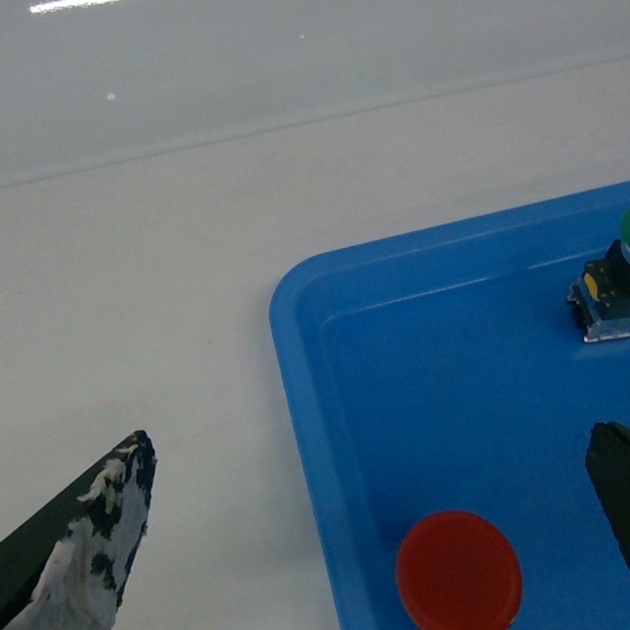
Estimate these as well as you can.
[INFO] the red button target offset from the jaw tips: Right 30 millimeters / down 75 millimeters / forward 27 millimeters.
